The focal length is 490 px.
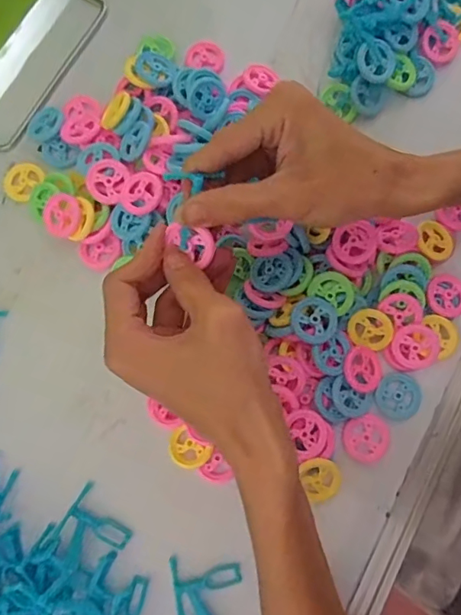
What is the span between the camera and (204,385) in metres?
0.230

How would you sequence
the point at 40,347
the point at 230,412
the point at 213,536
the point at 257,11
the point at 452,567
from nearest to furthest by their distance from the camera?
1. the point at 230,412
2. the point at 213,536
3. the point at 40,347
4. the point at 452,567
5. the point at 257,11

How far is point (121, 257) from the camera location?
341 millimetres

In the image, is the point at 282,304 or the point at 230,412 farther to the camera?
the point at 282,304

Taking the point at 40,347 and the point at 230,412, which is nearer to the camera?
the point at 230,412

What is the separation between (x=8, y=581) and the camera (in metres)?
0.298

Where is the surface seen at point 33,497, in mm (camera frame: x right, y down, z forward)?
(-122, 118, 322)

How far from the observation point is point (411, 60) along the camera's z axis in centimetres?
35.0

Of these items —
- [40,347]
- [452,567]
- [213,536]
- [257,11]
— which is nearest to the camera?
[213,536]

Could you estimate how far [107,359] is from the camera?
0.820 ft

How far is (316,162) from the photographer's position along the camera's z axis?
0.799 feet

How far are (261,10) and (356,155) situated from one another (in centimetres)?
34.8

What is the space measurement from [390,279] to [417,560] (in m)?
0.229

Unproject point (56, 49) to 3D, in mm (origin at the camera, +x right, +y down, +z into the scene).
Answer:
(-138, -206, 401)

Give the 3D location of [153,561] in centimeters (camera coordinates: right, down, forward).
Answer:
(-4.6, 15.6, 31.0)

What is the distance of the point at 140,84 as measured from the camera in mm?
361

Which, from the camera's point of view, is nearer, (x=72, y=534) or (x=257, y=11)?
(x=72, y=534)

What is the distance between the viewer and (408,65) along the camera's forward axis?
13.77 inches

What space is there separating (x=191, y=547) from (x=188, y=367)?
147 mm

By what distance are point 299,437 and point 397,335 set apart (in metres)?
0.091

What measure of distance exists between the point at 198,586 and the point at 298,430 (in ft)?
0.362

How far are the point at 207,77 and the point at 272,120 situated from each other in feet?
0.432

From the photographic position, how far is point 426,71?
35.5 centimetres
